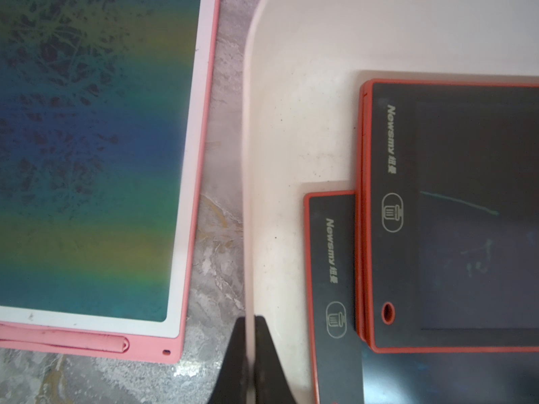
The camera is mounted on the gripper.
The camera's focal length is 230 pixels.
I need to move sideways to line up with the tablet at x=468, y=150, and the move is 129 mm right.
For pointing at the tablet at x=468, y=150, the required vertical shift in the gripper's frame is up.
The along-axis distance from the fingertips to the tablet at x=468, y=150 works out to 70 mm.
